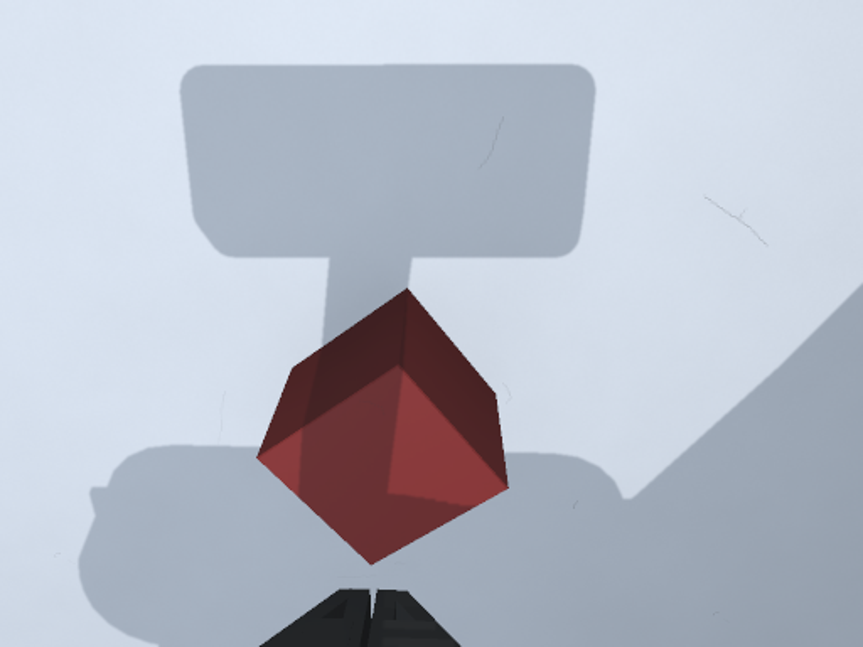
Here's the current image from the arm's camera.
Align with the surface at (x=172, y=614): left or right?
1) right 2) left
2
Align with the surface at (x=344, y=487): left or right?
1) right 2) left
2
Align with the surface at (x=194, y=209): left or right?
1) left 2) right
1
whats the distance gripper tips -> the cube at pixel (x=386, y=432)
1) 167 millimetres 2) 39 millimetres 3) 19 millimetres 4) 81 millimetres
2
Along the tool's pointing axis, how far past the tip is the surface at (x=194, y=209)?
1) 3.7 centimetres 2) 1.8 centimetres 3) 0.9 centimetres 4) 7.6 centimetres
4
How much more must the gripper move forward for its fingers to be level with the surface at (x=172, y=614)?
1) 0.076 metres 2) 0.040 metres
1
